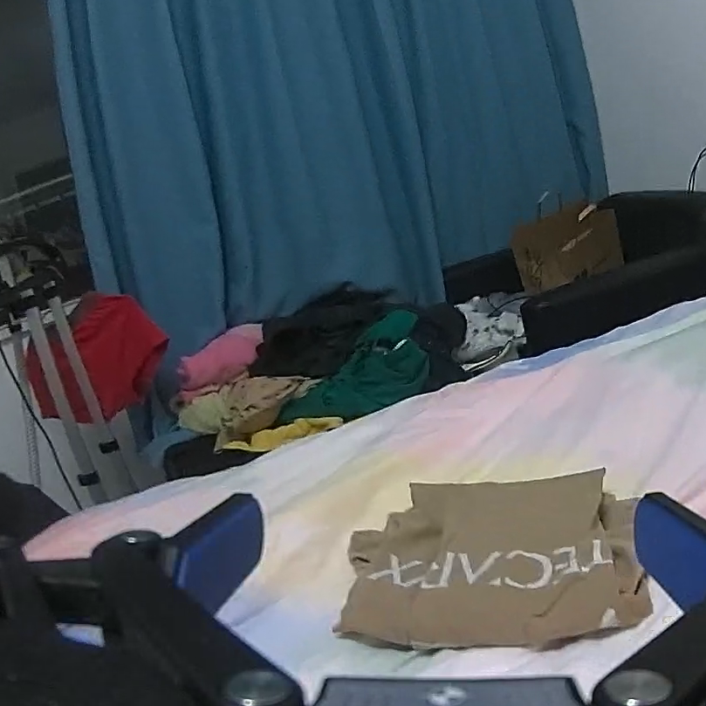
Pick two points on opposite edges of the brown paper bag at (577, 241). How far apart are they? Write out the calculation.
Physical span ≈ 31.2 cm
Edge pixels: (515, 262), (617, 228)
Span in the image = √((617 - 515)² + (262 - 228)²) = 108 px
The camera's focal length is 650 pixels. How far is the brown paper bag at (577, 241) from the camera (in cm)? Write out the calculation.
Distance from the camera = focal length × physical span / span in the image = 650 × 31.2 / 108 = 187.8 cm
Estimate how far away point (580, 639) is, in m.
0.450
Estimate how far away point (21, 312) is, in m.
1.158
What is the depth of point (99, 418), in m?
1.392
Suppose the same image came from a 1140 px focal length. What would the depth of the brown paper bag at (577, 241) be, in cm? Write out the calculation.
Distance from the camera = focal length × physical span / span in the image = 1140 × 31.2 / 108 = 329.3 cm
